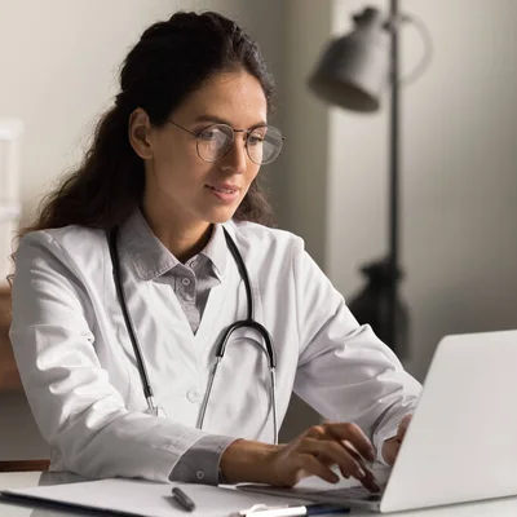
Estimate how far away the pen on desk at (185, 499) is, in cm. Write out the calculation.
Edges: (172, 488), (194, 510)
Actual span ≈ 3.5 cm
Apparent span = sqrt((194 - 172)^2 + (510 - 488)^2) = 31 px
Focal length ≈ 1980 px
Depth = focal length * actual span / apparent span = 1980 * 3.5 / 31 = 223.5 cm
